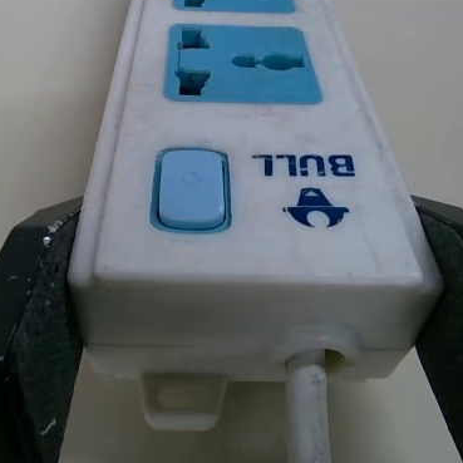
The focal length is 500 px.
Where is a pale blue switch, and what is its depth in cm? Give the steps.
Position in the image: (191, 190)
Opposite edges: (158, 190), (225, 190)
Apparent size = 225 - 158 = 67 px
Actual size: about 1.1 cm
Depth = focal length * actual size / apparent size = 500 * 1.1 / 67 = 8.2 cm
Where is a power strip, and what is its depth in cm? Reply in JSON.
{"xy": [250, 185], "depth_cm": 8.7}
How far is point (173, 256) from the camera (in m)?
0.076
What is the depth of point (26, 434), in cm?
6.3
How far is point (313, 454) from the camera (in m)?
0.068
